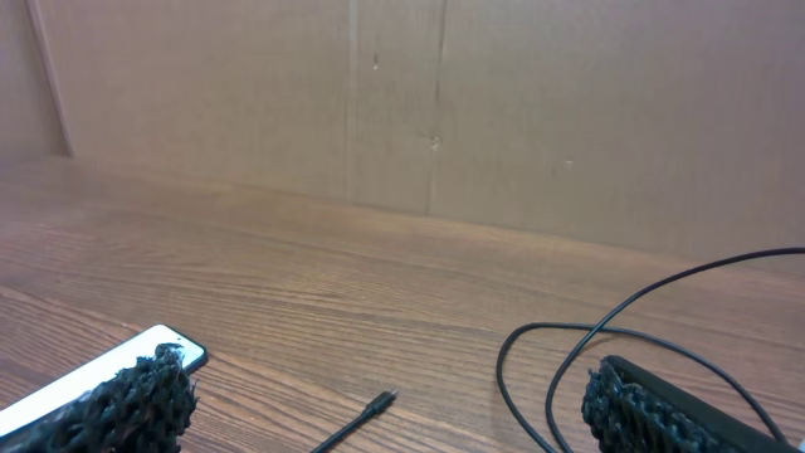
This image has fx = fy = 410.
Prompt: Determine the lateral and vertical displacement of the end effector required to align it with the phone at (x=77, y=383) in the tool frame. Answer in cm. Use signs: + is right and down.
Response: -26.4, 18.3

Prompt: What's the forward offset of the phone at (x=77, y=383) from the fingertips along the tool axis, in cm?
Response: 17.2

